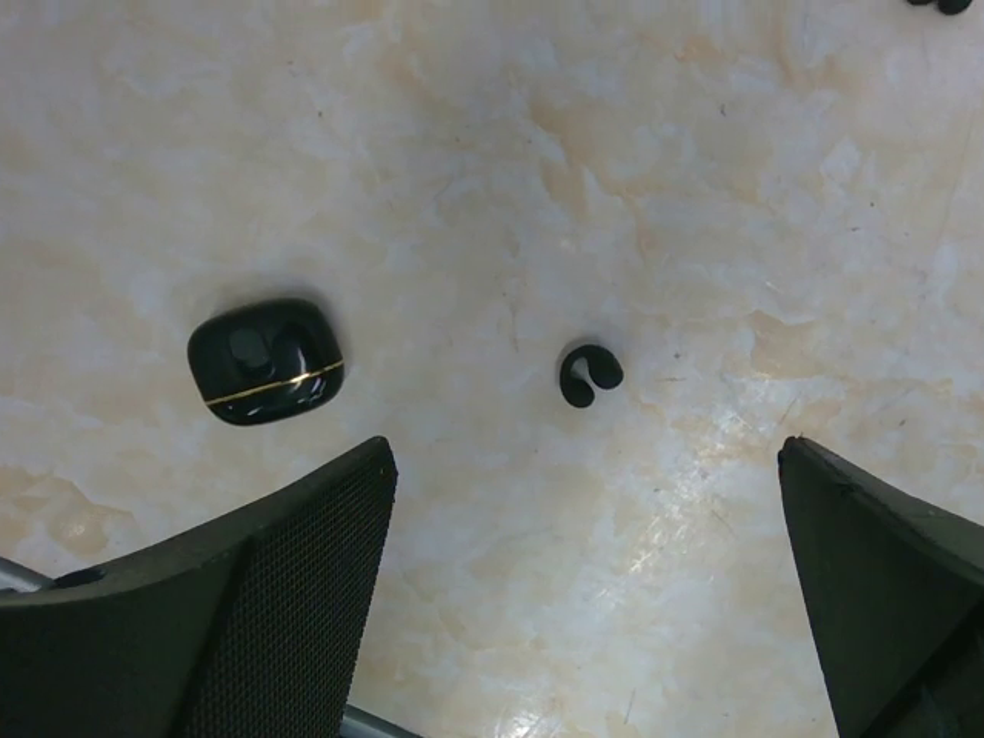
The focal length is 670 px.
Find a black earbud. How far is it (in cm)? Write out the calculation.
Location: (606, 375)
Edges: (561, 391), (613, 355)
Apparent size = sqrt((613 - 561)^2 + (391 - 355)^2) = 63 px
Actual size: about 2.6 cm
Distance = focal length * actual size / apparent size = 670 * 2.6 / 63 = 27.7 cm
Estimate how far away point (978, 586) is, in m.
0.07
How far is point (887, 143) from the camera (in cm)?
27.0
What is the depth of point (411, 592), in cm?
29.5
